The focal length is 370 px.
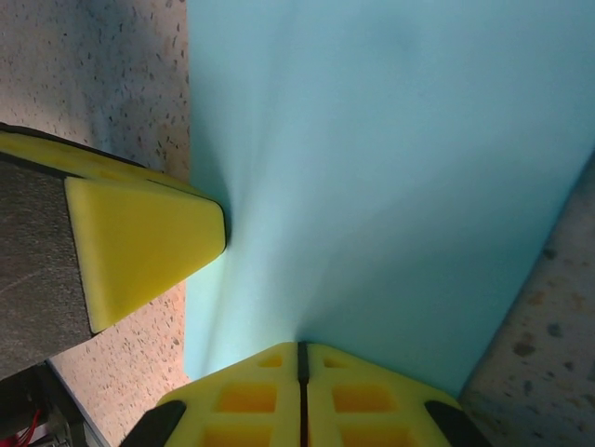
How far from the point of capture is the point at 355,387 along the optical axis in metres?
0.070

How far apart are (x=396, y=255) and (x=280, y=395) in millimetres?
34

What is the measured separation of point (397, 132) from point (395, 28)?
0.058ft

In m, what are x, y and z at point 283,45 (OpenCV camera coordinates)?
(-0.003, -0.040, 0.079)

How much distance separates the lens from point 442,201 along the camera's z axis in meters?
0.063

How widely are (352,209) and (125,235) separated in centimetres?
5.0

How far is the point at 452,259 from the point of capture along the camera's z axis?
64 mm

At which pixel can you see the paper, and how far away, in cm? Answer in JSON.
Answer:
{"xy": [390, 168], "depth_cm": 6.8}

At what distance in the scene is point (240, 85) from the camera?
0.296 ft

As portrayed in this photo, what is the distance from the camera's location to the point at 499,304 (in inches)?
2.37

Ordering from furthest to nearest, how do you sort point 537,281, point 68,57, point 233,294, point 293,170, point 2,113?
point 2,113, point 68,57, point 233,294, point 293,170, point 537,281

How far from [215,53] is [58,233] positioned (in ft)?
0.188

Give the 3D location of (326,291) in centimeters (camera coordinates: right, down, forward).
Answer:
(0.7, 1.5, 8.5)

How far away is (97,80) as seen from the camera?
0.142 meters

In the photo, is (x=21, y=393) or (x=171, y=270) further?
(x=21, y=393)

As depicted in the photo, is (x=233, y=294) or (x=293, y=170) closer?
(x=293, y=170)

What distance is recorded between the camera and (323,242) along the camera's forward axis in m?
0.082

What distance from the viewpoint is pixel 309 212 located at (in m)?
0.083
